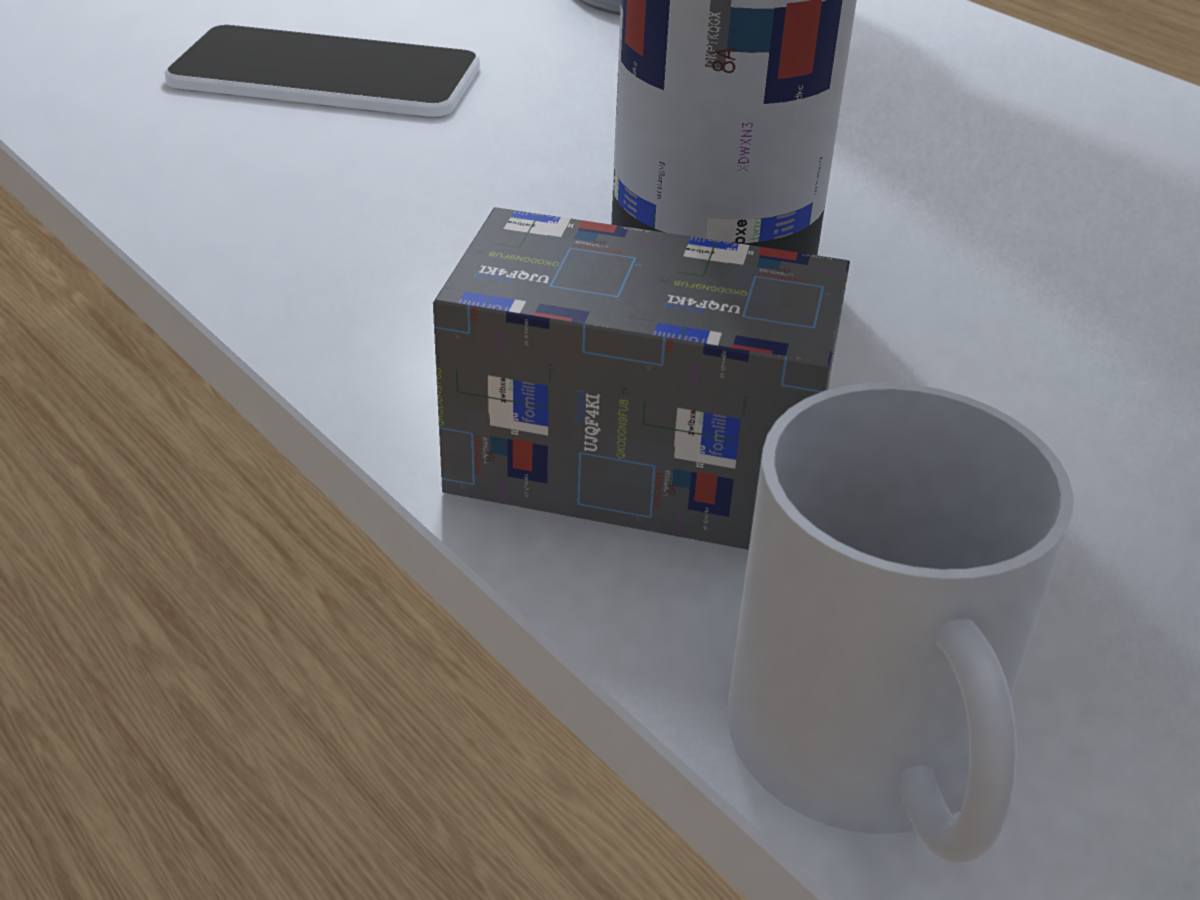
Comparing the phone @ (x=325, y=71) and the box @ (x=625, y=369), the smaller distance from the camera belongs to the box.
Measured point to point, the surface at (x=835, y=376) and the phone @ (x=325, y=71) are 0.349 meters apart.
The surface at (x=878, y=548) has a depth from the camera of 0.398 meters.
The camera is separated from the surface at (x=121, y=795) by 1.202 meters.
